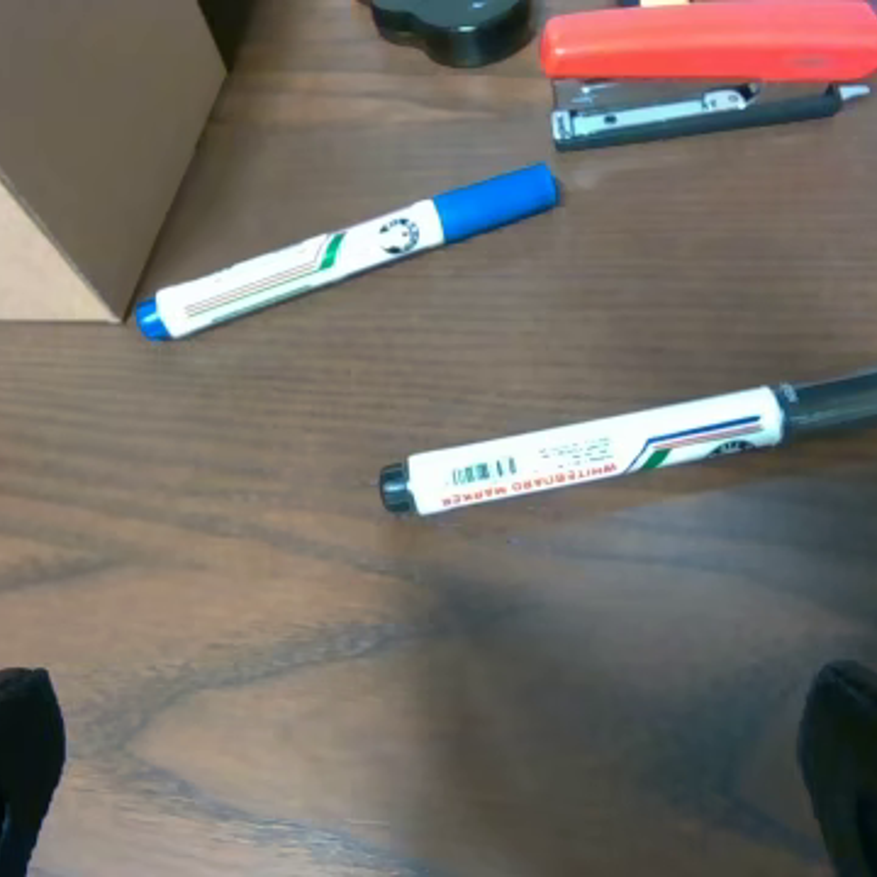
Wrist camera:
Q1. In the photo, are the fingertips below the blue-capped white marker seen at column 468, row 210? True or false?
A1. True.

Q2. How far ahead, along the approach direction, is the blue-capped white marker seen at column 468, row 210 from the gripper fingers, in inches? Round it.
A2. The axial distance from the jaws to the blue-capped white marker is 7in.

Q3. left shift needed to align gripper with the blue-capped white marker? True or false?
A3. false

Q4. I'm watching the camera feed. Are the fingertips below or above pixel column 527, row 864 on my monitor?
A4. In the picture, the fingertips are above pixel column 527, row 864.

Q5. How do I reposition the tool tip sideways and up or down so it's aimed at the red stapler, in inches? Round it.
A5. To line the gripper up with the red stapler, it should move 3in right and 3in up.

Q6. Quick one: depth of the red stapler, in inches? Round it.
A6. The red stapler sits 10in from the camera.

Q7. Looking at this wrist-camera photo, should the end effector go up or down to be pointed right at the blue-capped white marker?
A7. For pointing at the blue-capped white marker, the required shift in the wrist image is up.

